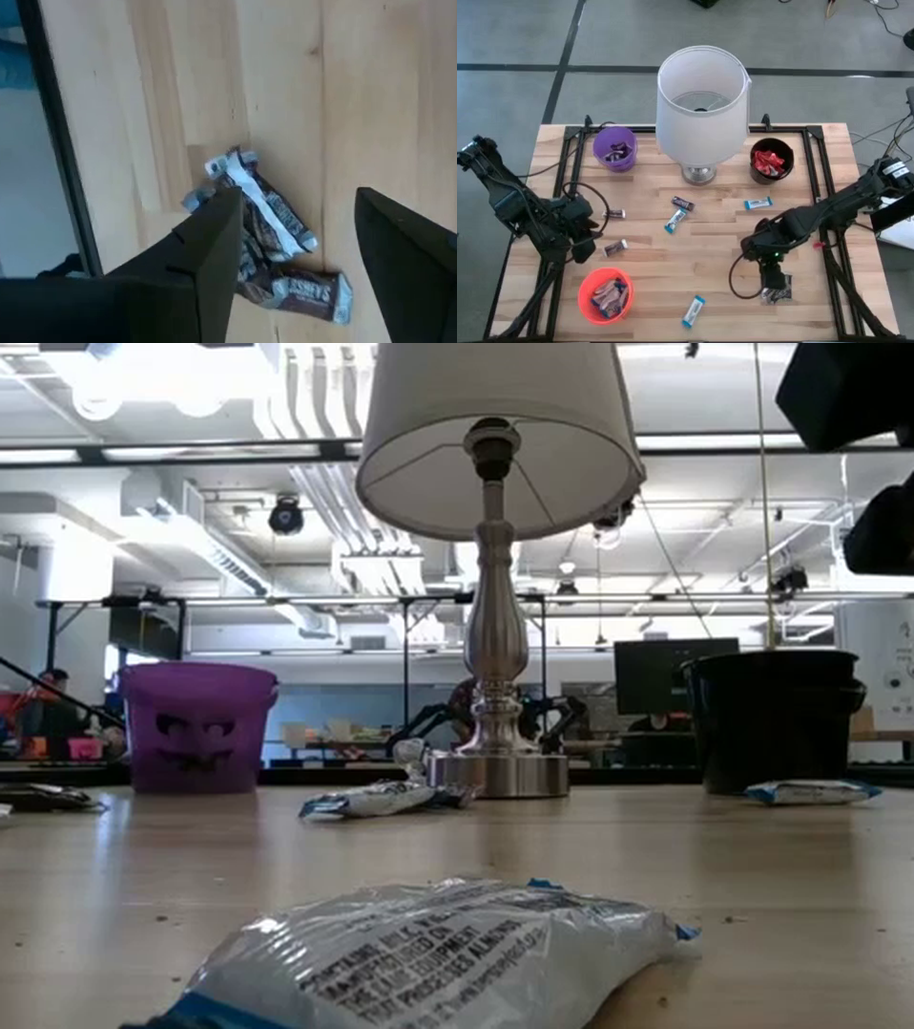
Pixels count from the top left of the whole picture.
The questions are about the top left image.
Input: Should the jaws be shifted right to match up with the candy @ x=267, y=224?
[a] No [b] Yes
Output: a
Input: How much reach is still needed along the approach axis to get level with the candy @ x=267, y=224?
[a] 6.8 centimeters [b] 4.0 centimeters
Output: a
